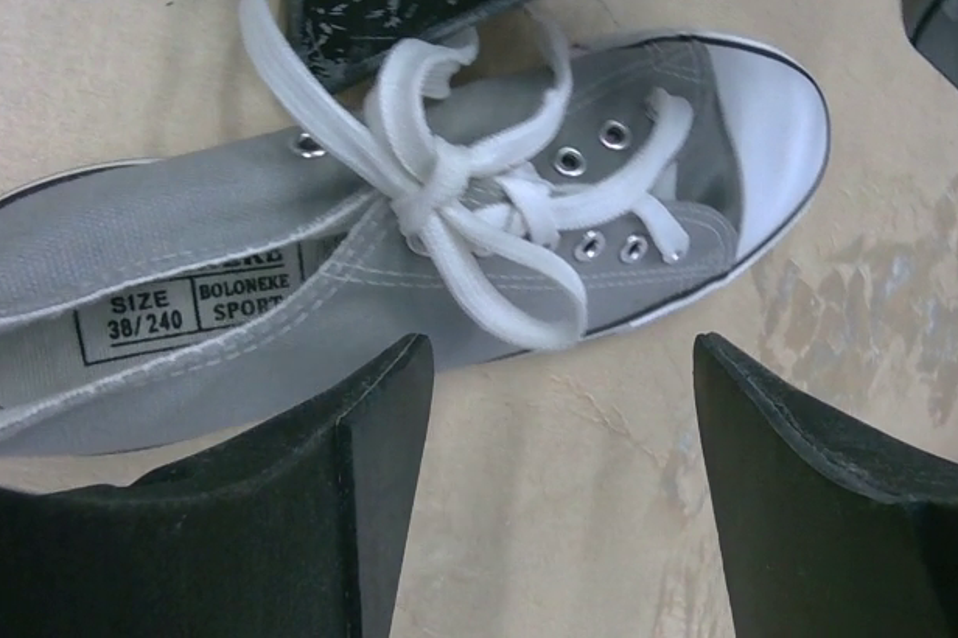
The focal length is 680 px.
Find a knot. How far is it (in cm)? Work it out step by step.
Position in the image: (416, 206)
Edge pixels: (403, 232), (461, 148)
Size in pixels = sqrt((461 - 403)^2 + (232 - 148)^2) = 102 px
Physical size: about 2.0 cm
Distance from the camera = focal length * physical size / size in pixels = 680 * 2.0 / 102 = 13.3 cm
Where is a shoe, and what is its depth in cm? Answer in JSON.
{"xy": [117, 265], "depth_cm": 12.3}
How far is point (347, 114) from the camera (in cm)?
12.7
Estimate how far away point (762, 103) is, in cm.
20.7
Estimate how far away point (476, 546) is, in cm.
22.2
